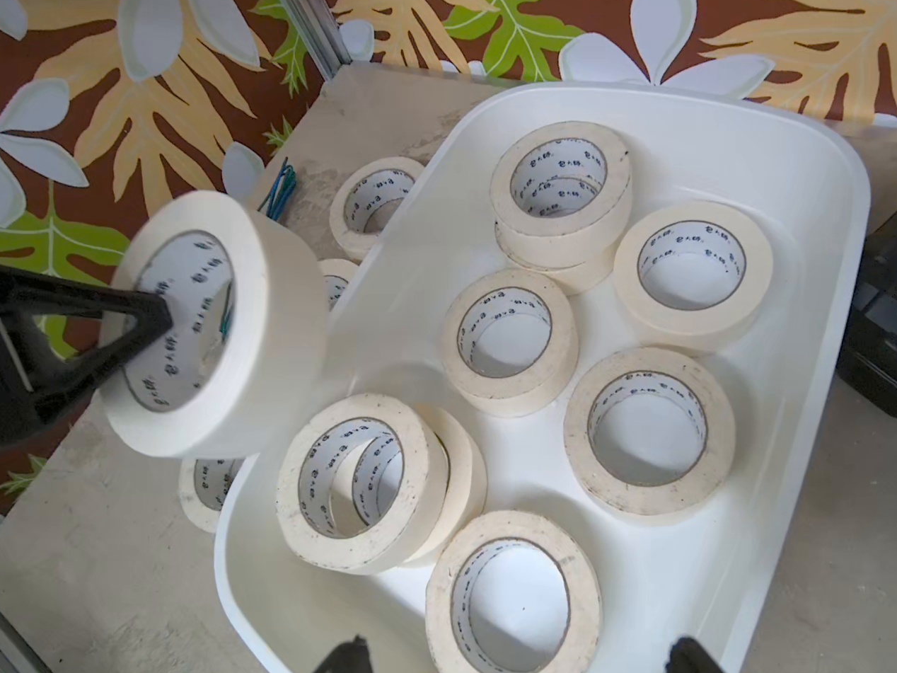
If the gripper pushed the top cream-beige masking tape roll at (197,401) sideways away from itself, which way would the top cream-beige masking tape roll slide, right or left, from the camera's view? left
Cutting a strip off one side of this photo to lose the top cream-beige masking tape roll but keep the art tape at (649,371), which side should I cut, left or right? left
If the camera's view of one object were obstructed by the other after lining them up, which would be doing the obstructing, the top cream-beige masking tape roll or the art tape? the top cream-beige masking tape roll
